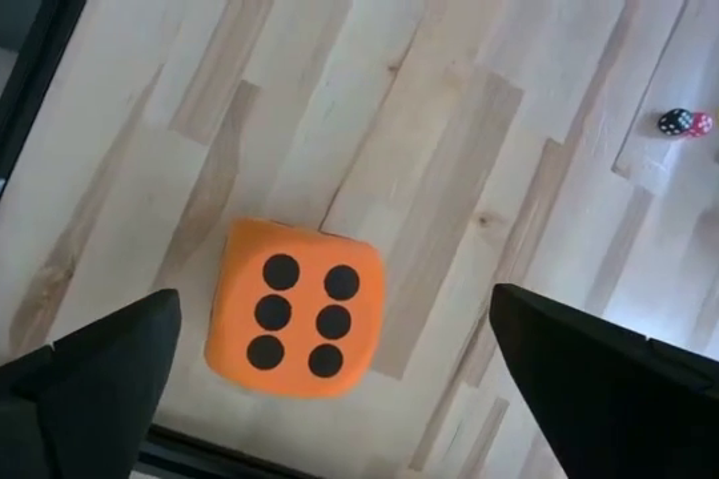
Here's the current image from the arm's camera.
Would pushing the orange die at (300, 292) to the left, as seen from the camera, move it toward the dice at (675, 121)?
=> No
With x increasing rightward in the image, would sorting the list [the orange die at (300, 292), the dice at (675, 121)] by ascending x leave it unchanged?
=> Yes
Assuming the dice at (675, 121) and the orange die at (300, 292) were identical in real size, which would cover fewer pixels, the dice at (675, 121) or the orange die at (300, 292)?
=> The dice
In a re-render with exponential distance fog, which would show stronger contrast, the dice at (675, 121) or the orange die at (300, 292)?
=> The orange die
